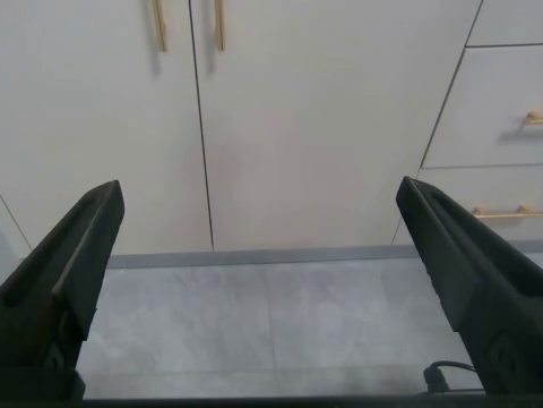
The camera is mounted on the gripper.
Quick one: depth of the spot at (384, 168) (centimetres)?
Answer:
70.8 cm
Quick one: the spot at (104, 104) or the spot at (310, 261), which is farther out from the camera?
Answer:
the spot at (310, 261)
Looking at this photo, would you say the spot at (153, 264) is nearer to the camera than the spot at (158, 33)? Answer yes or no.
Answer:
no
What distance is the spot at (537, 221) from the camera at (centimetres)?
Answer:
90.1 cm
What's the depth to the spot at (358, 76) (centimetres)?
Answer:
57.2 cm
